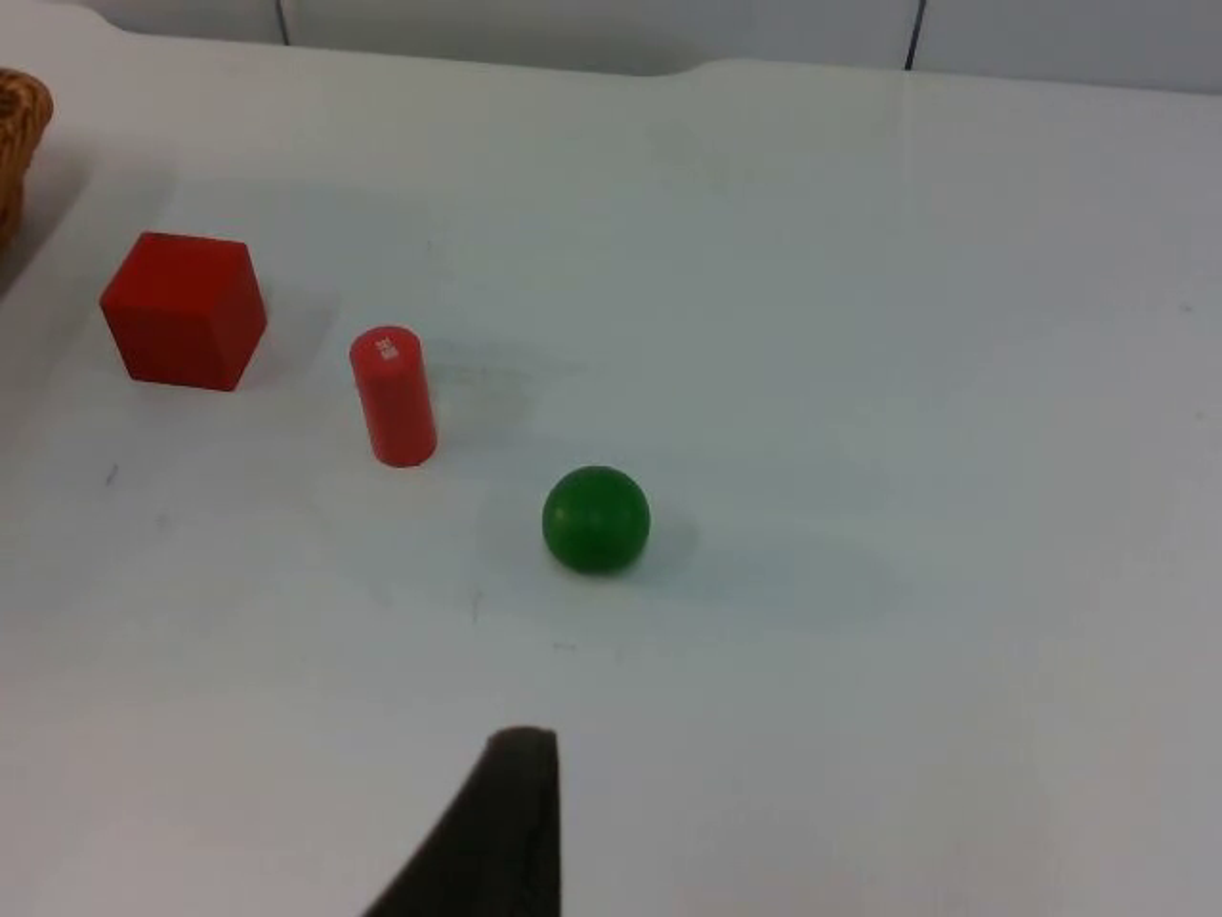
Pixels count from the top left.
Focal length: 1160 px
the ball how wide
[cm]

A gripper closing on the ball needs an opening of about 4.2 cm.

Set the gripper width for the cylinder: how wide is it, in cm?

The breadth of the cylinder is about 2.8 cm.

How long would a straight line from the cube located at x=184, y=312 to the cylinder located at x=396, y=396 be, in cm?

In the real scene, the cube and the cylinder are separated by 10.6 cm, point to point.

